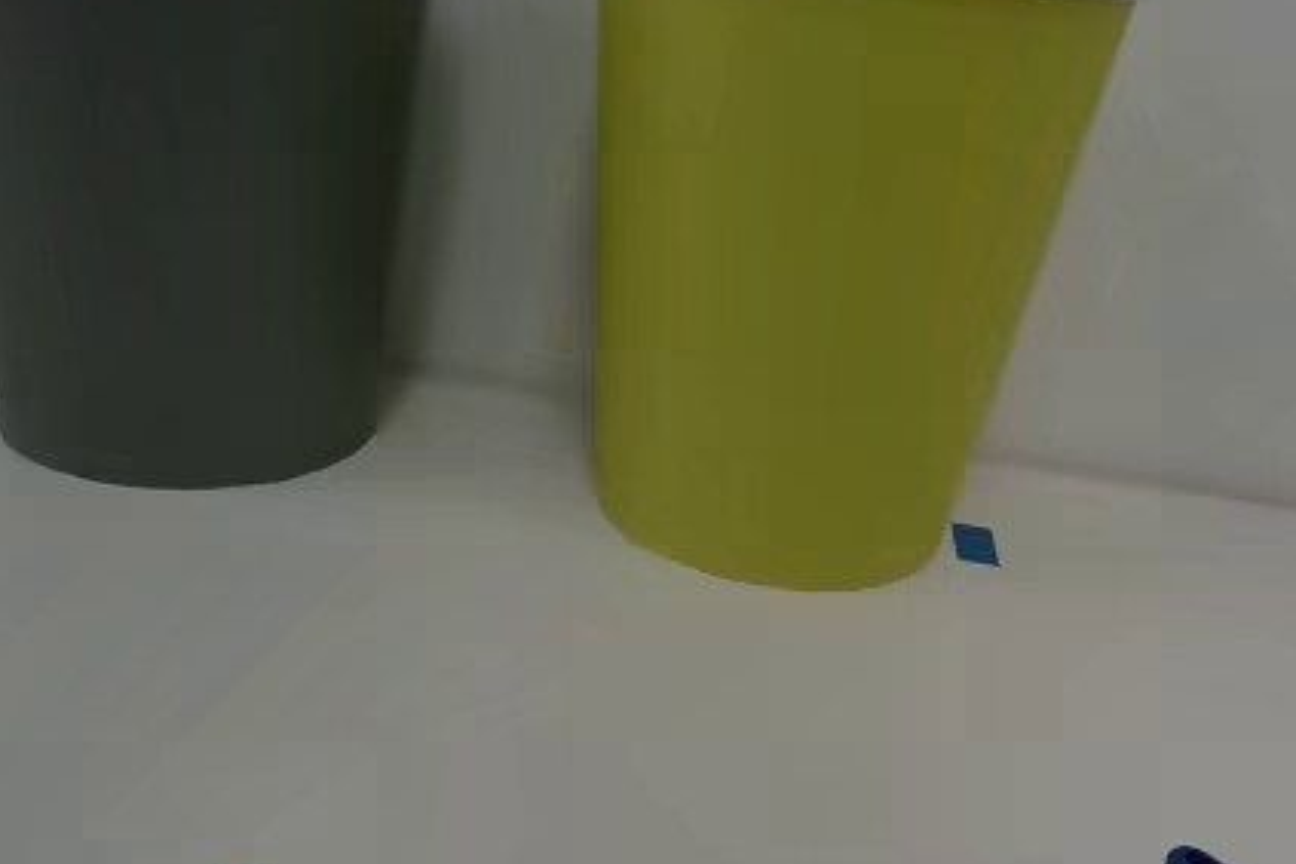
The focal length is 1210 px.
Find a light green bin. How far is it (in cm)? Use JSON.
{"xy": [816, 252], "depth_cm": 40.4}
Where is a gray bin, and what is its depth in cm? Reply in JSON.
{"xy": [200, 145], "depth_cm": 41.3}
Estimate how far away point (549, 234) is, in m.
0.595
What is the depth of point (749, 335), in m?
0.425
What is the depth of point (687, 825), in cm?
34.4
